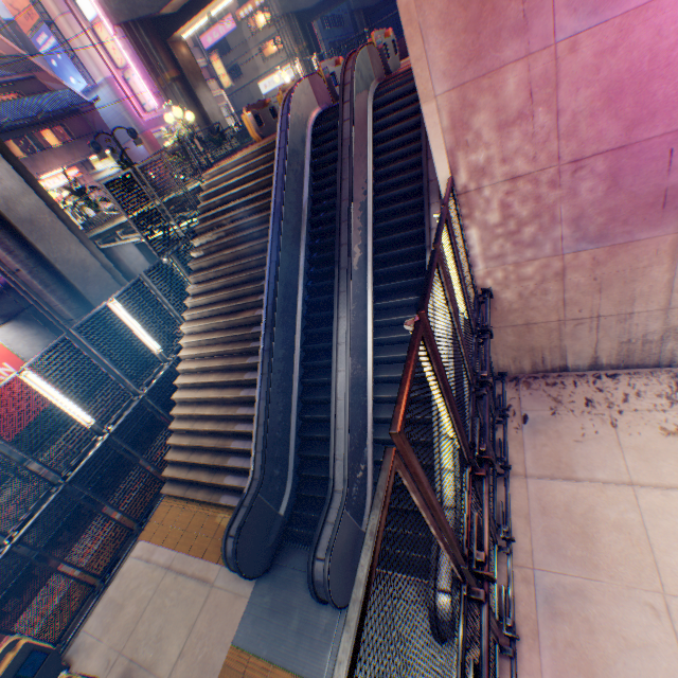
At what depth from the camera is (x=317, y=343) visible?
843 cm

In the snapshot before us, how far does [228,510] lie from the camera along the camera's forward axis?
8406mm

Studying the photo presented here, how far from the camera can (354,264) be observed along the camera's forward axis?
7.33 m

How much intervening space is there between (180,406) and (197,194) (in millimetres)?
7431

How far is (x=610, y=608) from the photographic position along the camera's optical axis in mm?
4613

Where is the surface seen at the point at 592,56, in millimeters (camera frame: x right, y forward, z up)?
(3140, 4195, 3494)

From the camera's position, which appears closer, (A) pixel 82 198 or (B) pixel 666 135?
(B) pixel 666 135

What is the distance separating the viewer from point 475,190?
561 cm

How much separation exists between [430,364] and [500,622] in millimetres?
4504

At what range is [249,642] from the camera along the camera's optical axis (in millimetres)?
6055

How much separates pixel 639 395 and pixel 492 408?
2679 millimetres

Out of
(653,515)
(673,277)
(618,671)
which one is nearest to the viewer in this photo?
(618,671)

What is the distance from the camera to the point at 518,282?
6457mm

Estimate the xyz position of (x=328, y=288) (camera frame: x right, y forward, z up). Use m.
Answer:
(-0.26, 8.88, 1.32)

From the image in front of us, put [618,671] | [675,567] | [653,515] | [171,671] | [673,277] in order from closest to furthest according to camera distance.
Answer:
[618,671] → [675,567] → [653,515] → [673,277] → [171,671]

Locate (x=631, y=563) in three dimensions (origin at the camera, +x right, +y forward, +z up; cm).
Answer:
(420, 486, -321)

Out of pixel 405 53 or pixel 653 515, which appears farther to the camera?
pixel 405 53

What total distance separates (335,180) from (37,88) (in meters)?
33.5

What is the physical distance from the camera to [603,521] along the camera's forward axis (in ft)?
17.5

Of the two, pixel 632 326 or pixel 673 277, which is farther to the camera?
pixel 632 326

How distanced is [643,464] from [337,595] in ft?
18.1

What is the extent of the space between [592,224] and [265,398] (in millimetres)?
6850

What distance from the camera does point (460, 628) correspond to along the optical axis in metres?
3.11
